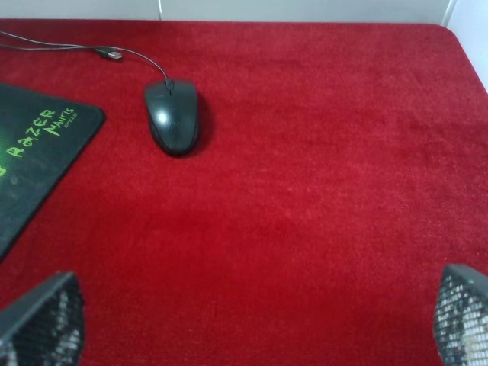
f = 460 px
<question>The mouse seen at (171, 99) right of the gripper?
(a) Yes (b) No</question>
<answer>(b)</answer>
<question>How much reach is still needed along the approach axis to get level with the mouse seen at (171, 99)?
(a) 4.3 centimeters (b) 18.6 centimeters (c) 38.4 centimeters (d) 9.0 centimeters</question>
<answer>(c)</answer>
